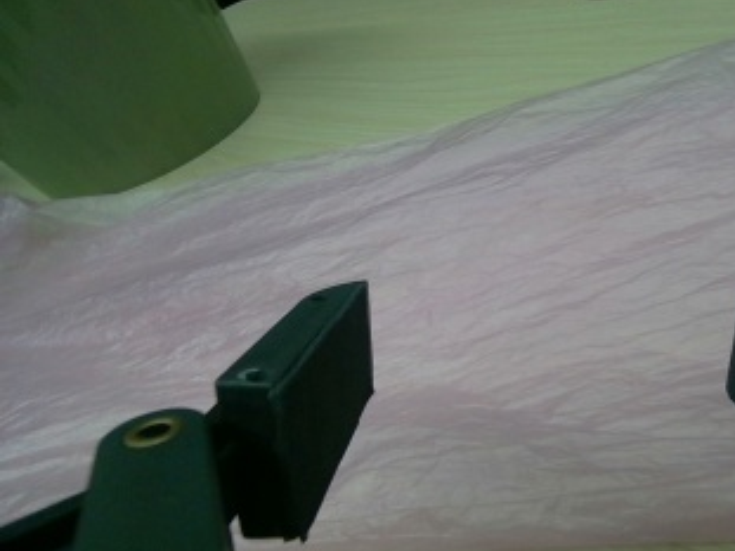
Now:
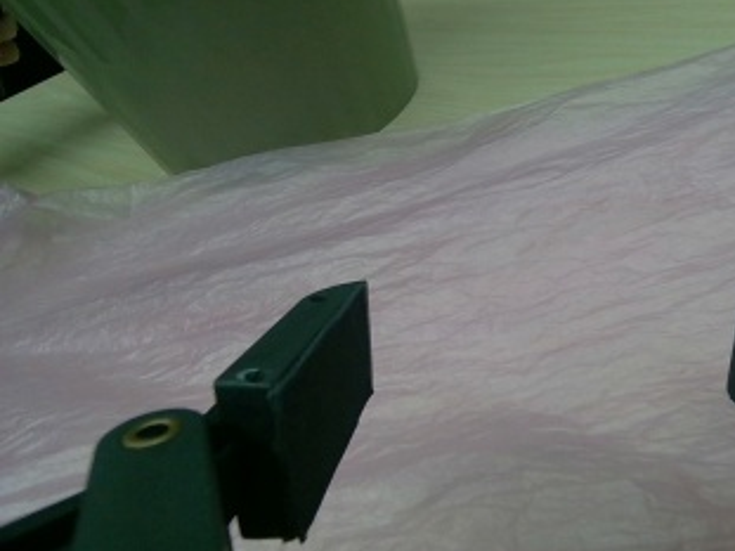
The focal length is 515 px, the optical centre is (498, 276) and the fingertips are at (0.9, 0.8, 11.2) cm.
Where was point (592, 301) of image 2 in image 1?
[524, 294]
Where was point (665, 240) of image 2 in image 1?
[593, 236]
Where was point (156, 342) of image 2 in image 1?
[136, 334]
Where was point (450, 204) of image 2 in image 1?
[402, 207]
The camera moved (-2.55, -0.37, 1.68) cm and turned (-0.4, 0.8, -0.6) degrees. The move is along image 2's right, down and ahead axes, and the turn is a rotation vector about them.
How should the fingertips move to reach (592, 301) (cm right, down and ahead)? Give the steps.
In image 1: (524, 294)
Lens distortion: small
Without the rotation = (524, 294) rotated by (0.4, -0.8, 0.6) degrees = (517, 291)
Parallax in x = 517 - 592 = -75 px
Pixels from centre = 517 - 498 = 19 px
Depth = (focal length * move right - pixels from centre * move ahead) / parallax = (515 * (-2.55) - 19 * 1.68) / (-75) = (-1313.25 - 31.92) / (-75) = -1345.17 / (-75) = 17.9 cm
Right of the camera = (x - centre x) * depth / focal length = (592 - 498) * 17.9 / 515 = 3.3 cm
Down from the camera = (y - centre y) * depth / focal length = (301 - 276) * 17.9 / 515 = 0.9 cm
Offset = (right, down, depth) - fingertips = (3.3, 0.9, 17.9) - (0.9, 0.8, 11.2) = (2.4, 0.1, 6.7) cm
Between the fingers? no
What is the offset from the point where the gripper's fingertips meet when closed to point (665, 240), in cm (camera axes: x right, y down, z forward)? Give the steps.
In image 1: (593, 236)
Lens distortion: small
Without the rotation = (593, 236) rotated by (0.4, -0.8, 0.6) degrees = (586, 233)
Parallax in x = 586 - 665 = -79 px
Pixels from centre = 586 - 498 = 88 px
Depth = (focal length * move right - pixels from centre * move ahead) / parallax = (515 * (-2.55) - 88 * 1.68) / (-79) = (-1313.25 - 147.84) / (-79) = -1461.09 / (-79) = 18.5 cm
Right of the camera = (x - centre x) * depth / focal length = (665 - 498) * 18.5 / 515 = 6.0 cm
Down from the camera = (y - centre y) * depth / focal length = (240 - 276) * 18.5 / 515 = -1.3 cm
Offset = (right, down, depth) - fingertips = (6.0, -1.3, 18.5) - (0.9, 0.8, 11.2) = (5.1, -2.1, 7.3) cm
Between the fingers? no
